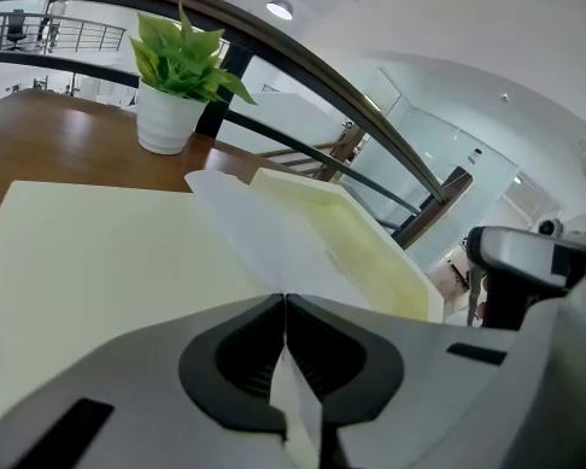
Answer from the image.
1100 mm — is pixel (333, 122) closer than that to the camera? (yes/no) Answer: no
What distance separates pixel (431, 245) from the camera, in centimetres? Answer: around 274.5 cm
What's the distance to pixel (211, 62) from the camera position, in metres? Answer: around 0.160 m
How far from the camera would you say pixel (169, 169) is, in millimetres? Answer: around 217 mm
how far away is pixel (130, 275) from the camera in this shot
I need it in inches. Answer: around 4.6 in
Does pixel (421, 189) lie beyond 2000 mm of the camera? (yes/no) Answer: yes
